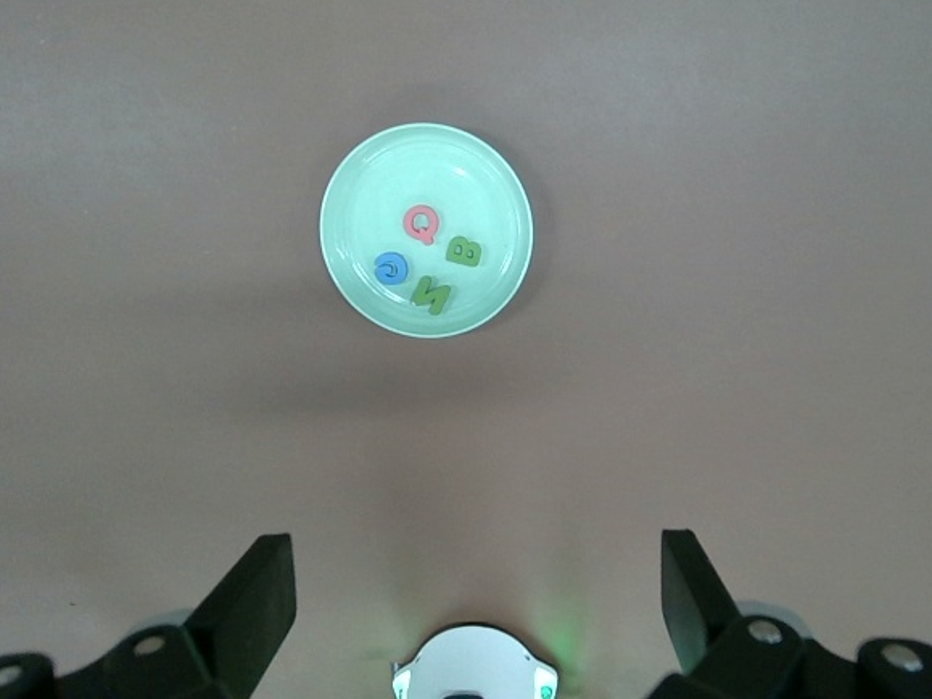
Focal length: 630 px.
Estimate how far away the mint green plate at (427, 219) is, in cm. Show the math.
Physical size ≈ 19.8 cm
Edge pixels: (426, 124), (426, 337)
Size in the image = 337 - 124 = 213 px
Distance = focal length × physical size / size in the image = 630 × 19.8 / 213 = 58.6 cm
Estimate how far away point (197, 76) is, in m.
0.572
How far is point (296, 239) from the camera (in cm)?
60.6
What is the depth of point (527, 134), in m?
0.578
